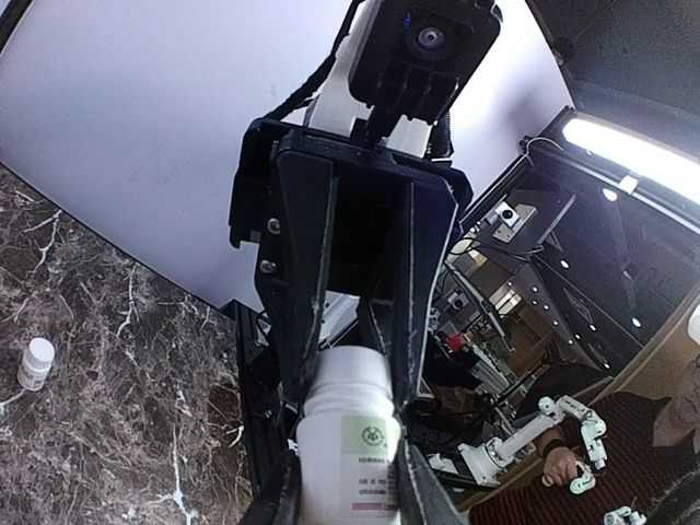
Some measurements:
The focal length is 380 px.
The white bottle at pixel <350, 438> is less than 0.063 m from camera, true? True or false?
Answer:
false
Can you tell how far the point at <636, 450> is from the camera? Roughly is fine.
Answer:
0.7 m
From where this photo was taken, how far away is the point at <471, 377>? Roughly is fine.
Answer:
3.6 m
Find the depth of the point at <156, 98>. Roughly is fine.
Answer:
0.6 m
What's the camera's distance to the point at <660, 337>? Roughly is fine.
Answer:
1.8 m
